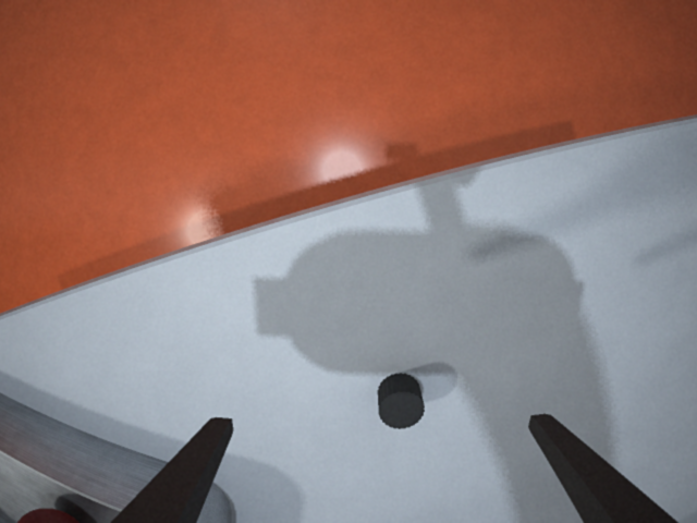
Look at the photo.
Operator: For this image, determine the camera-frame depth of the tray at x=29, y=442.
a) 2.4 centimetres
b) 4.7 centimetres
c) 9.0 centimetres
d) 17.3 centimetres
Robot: d) 17.3 centimetres
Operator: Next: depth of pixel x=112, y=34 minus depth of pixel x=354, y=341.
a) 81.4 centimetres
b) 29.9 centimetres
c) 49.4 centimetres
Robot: a) 81.4 centimetres
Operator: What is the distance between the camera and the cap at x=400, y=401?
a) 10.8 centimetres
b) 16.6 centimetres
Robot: b) 16.6 centimetres
